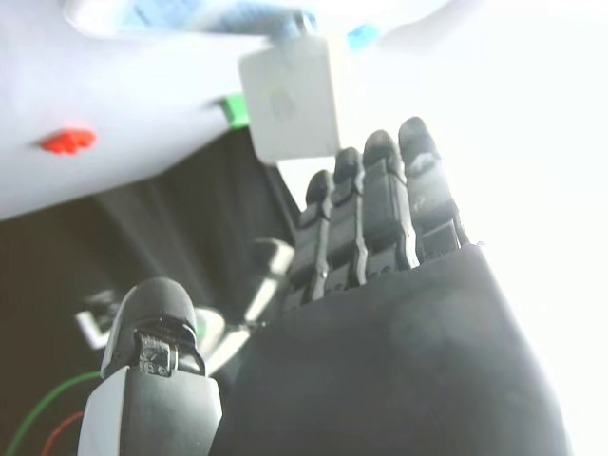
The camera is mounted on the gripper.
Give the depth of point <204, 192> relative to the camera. 80.9 centimeters
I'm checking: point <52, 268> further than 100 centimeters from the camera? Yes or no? No
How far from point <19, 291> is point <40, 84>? 62.0 centimeters
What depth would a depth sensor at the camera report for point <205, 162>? 78.8 centimeters
